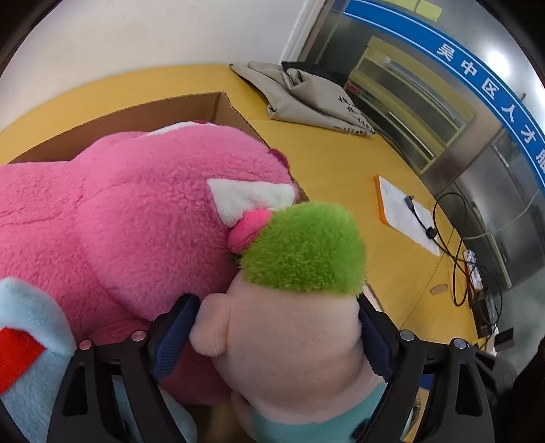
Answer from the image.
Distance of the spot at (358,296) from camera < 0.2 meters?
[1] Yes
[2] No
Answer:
1
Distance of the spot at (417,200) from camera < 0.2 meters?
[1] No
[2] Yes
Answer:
1
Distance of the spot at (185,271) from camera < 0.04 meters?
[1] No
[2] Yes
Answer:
1
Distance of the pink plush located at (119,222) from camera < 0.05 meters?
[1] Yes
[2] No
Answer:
2
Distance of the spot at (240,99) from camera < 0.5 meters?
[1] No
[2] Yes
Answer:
2
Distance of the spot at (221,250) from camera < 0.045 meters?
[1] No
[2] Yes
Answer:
1
